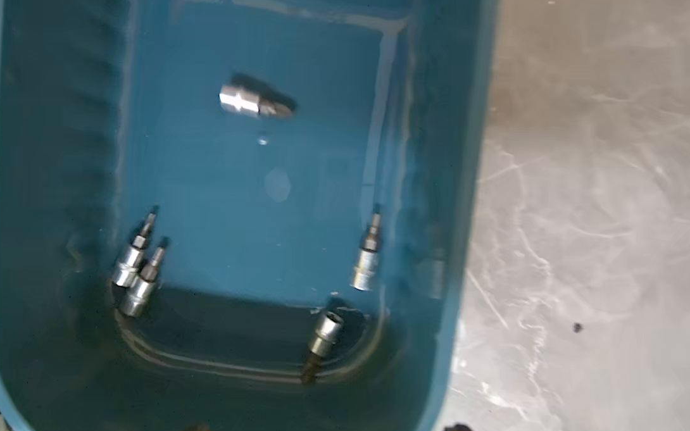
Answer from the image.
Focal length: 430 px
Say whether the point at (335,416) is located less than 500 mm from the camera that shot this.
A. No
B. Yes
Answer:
B
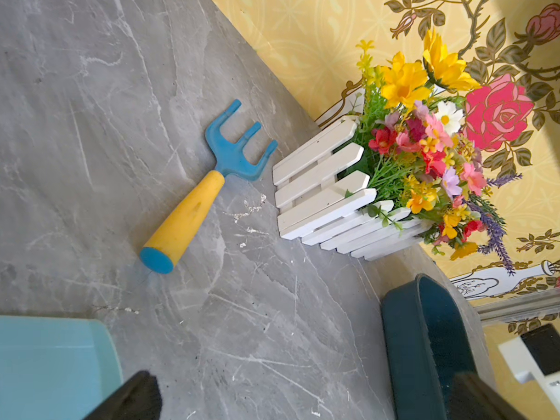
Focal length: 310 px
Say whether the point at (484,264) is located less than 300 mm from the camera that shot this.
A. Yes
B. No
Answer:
B
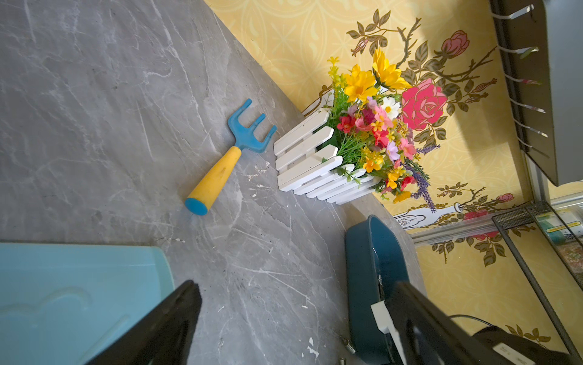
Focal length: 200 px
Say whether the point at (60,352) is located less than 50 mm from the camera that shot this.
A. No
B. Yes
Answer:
A
